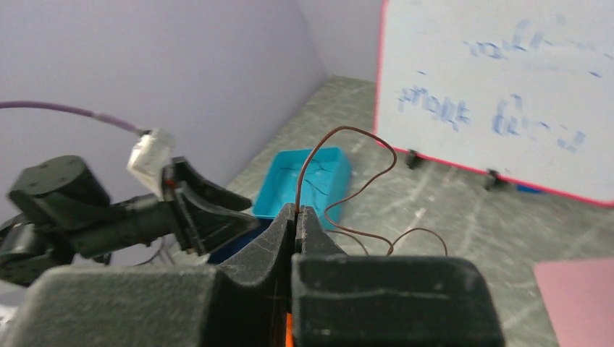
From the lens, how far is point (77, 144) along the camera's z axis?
25.22 inches

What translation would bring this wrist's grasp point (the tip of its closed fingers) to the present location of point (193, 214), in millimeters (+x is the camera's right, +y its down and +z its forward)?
(-136, 32, 224)

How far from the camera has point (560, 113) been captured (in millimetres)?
434

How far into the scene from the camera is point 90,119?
644mm

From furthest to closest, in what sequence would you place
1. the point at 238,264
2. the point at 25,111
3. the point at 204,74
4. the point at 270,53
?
the point at 270,53, the point at 204,74, the point at 25,111, the point at 238,264

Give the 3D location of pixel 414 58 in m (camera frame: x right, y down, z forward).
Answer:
(0.189, -0.210, 0.580)

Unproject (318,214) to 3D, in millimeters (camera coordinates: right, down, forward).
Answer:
(13, 91, 674)

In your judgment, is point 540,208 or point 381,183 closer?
point 540,208

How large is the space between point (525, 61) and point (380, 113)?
274 millimetres

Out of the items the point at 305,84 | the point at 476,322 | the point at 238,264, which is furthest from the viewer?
the point at 305,84

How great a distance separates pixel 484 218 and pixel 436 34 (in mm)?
323

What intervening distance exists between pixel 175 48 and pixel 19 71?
0.277 m

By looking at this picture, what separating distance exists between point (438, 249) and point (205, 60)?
2.146 ft

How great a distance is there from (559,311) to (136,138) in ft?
2.704

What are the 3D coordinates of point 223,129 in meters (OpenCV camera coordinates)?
(-0.238, -0.113, 0.838)

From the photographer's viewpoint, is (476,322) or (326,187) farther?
(326,187)

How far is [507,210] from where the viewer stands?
1.673 ft

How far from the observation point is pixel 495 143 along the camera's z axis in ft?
1.666

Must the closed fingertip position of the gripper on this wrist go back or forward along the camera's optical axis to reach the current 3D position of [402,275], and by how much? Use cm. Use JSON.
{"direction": "back", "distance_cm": 11.6}

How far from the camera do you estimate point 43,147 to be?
1.995 feet

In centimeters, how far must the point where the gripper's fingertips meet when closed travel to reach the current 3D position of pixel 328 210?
47.3

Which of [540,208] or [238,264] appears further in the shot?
[540,208]

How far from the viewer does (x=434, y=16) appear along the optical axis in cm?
53.2

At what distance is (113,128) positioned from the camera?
0.673m

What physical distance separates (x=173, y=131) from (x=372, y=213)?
508mm

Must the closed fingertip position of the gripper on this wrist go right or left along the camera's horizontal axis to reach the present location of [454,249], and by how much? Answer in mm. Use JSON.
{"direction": "right", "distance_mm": 238}

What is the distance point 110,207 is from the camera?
1.152 ft
